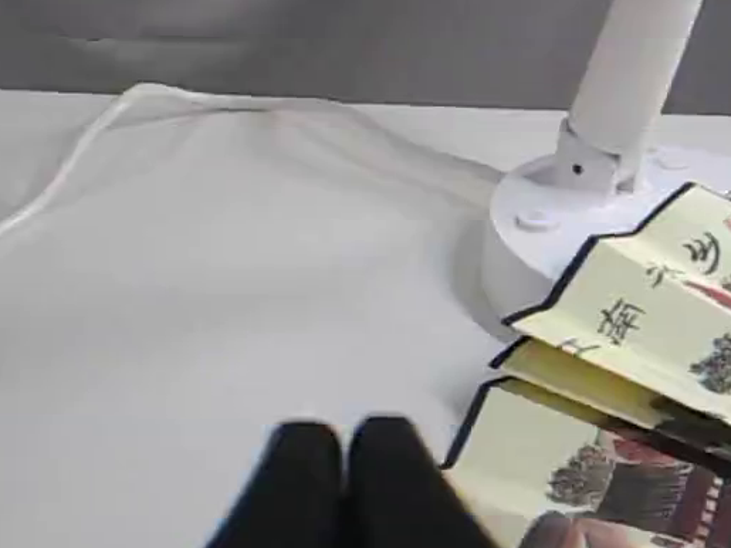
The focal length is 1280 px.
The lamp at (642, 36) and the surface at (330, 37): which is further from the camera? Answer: The surface at (330, 37) is the farther one.
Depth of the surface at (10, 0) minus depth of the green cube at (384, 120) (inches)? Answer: This image doesn't seem to have a green cube in it.
